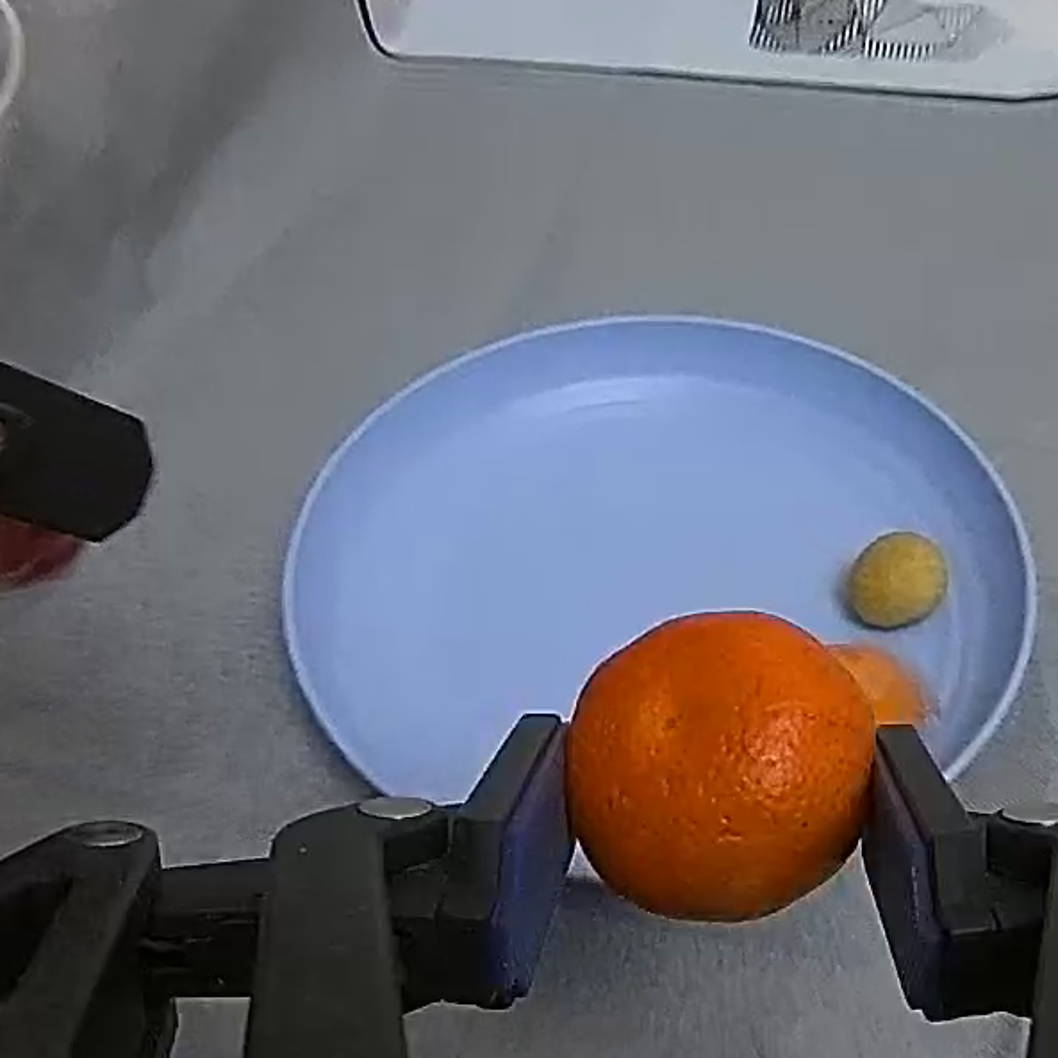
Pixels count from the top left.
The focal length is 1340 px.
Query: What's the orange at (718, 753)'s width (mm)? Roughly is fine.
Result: It measures about 30 mm.
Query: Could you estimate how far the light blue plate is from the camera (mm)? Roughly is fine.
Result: Roughly 395 mm from the viewpoint.
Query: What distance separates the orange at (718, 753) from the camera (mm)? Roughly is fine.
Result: Maybe 126 mm.
